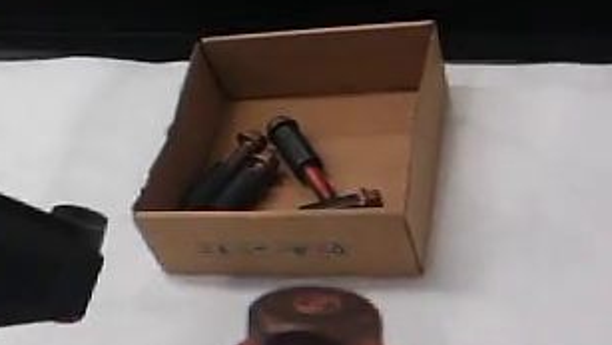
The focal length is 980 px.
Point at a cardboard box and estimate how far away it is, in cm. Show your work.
Pixel: (365, 90)
Endpoints: (162, 149), (439, 149)
Apparent size = 439 - 162 = 277 px
True size ~ 15.3 cm
Depth = focal length * true size / apparent size = 980 * 15.3 / 277 = 54.1 cm
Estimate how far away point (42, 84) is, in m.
0.677
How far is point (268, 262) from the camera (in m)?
0.515
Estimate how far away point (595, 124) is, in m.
0.538
